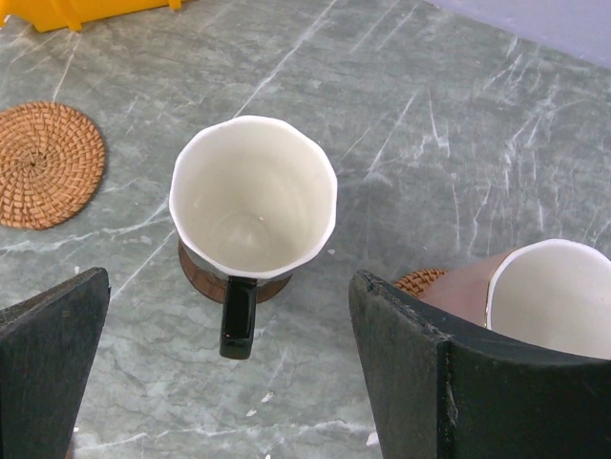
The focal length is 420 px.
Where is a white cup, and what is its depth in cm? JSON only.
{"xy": [255, 182], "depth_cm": 26.7}
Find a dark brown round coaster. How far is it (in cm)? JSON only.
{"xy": [210, 291], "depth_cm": 29.9}
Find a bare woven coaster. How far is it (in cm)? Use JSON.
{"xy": [35, 150], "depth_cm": 32.2}
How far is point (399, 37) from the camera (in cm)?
38.1
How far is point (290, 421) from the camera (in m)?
0.283
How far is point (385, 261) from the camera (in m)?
0.320
